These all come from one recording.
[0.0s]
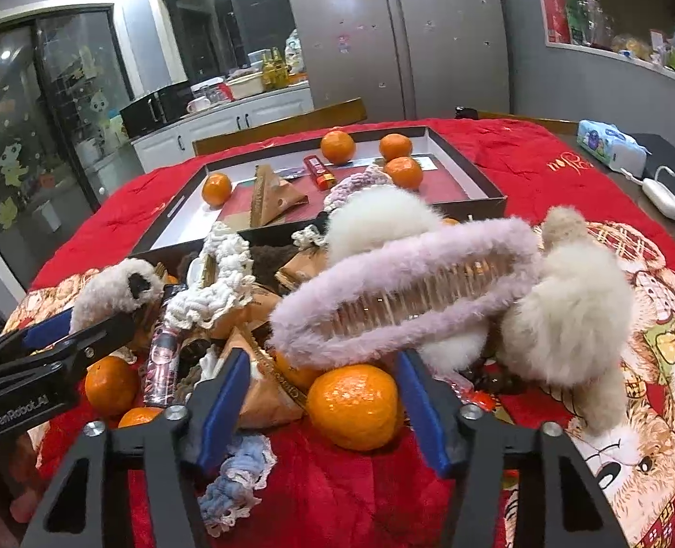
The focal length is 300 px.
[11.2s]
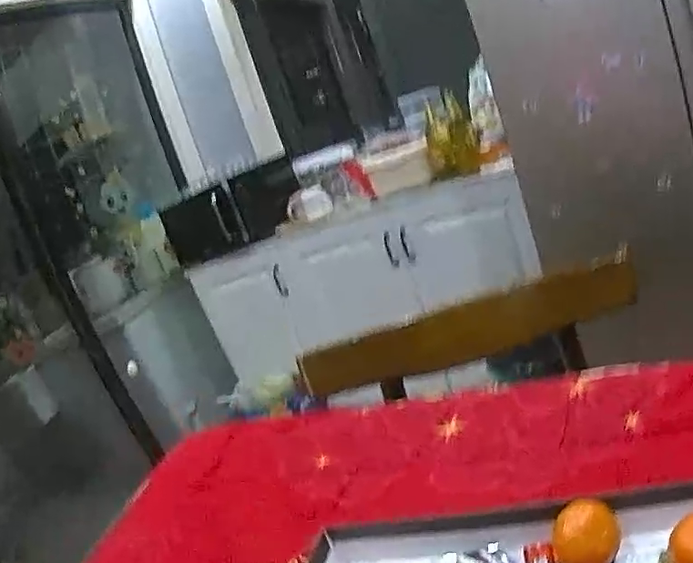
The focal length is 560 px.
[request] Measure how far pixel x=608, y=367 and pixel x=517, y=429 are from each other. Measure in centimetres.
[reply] 91.3
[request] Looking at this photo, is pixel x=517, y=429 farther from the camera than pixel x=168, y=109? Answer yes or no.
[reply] no
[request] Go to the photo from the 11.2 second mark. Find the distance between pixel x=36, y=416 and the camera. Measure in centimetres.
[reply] 161.1
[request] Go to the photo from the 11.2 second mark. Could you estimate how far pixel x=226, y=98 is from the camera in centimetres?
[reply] 226.8
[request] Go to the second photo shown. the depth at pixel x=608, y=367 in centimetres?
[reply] 123.2
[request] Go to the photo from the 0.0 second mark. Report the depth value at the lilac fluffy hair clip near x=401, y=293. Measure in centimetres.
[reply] 11.8
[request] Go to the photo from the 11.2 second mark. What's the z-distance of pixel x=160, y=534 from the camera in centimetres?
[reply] 53.5
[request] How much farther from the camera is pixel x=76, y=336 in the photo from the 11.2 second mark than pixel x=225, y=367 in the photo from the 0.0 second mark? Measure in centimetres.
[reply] 172.8
